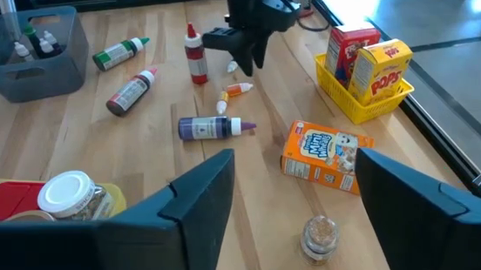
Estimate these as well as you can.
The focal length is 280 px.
From the wrist camera's view, if the gripper slides left, is it moving away from or toward the red-capped bottle at column 193, row 42?
Answer: toward
Are both of these false from the camera's view: 'the red-capped bottle at column 193, row 42 is right of the gripper' and 'the gripper is left of the red-capped bottle at column 193, row 42'?
Answer: yes
